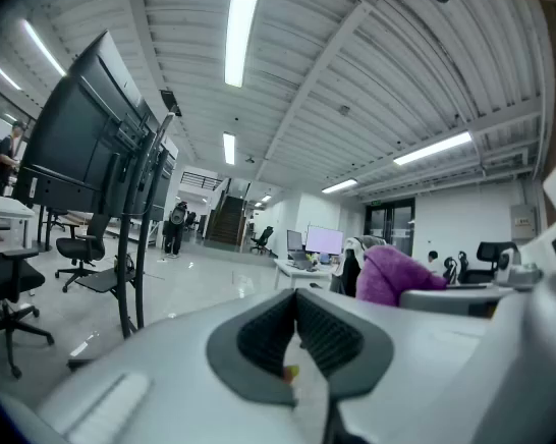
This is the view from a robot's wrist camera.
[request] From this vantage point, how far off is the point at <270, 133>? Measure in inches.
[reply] ~101.1 inches
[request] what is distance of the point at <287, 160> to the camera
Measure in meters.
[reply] ~3.444 meters
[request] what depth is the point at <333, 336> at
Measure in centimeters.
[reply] ~6.6 centimeters
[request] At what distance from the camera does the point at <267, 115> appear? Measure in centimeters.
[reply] ~210.5 centimeters
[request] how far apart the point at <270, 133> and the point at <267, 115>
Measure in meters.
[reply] ~0.467 meters
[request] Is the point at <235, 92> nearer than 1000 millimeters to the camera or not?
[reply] No
